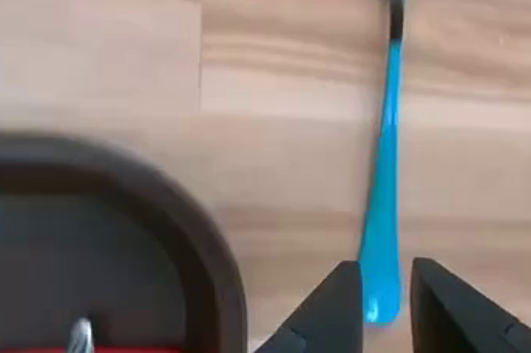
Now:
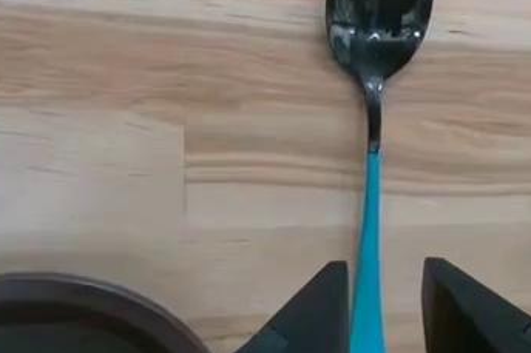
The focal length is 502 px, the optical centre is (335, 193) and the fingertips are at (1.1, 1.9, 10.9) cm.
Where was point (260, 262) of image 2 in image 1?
[276, 152]
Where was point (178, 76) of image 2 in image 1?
out of view
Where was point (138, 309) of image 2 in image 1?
[159, 187]
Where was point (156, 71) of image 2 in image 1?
out of view
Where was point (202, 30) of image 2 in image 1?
out of view
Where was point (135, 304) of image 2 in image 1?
[156, 182]
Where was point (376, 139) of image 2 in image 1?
[398, 34]
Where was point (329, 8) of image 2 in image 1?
out of view
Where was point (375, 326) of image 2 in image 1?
[389, 232]
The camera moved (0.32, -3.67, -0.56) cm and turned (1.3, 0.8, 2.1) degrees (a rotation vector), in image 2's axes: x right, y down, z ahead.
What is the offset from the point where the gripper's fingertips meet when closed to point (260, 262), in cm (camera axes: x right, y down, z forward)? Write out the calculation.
In image 1: (276, 152)
Lens distortion: small
Corrected for the turn = (276, 152) rotated by (-1.3, -0.8, -2.1) degrees = (268, 166)
Disparity in y = 166 - 262 = -96 px
Pixels from centre = 166 - 193 = -27 px
Depth = (focal length * move down - pixels from centre * move ahead) / disparity = (502 * (-3.67) - (-27) * (-0.56)) / (-96) = (-1842.34 - 15.12) / (-96) = -1857.46 / (-96) = 19.3 cm
Right of the camera = (x - centre x) * depth / focal length = (260 - 335) * 19.3 / 502 = -2.9 cm
Down from the camera = (y - centre y) * depth / focal length = (262 - 193) * 19.3 / 502 = 2.7 cm
From the fingertips = (right, down, depth) - fingertips = (-2.9, 2.7, 19.3) - (1.1, 1.9, 10.9) = (-4.0, 0.8, 8.4) cm
Between the fingers? no
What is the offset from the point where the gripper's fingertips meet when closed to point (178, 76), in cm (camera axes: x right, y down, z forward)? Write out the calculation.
In image 1: out of view, so can't triangulate
Depth by eye ≈ 18.4 cm
Right of the camera = (x - centre x) * depth / focal length = (178 - 335) * 18.4 / 502 = -5.8 cm
Down from the camera = (y - centre y) * depth / focal length = (76 - 193) * 18.4 / 502 = -4.3 cm
From the fingertips = (right, down, depth) - fingertips = (-5.8, -4.3, 18.4) - (1.1, 1.9, 10.9) = (-6.9, -6.2, 7.5) cm
Between the fingers? no
